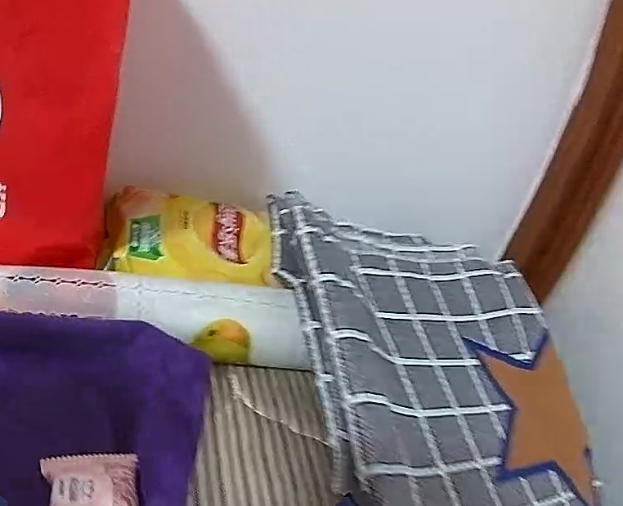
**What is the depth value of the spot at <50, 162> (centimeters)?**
Approximately 28.4 centimeters.

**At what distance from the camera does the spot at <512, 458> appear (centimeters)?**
Approximately 33.5 centimeters.

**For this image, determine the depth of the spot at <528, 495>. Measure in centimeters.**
Approximately 31.2 centimeters.

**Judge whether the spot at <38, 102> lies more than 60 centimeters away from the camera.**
No.

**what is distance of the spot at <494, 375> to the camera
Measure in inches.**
Approximately 15.6 inches.

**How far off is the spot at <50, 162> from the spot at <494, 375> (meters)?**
Approximately 0.369 meters.

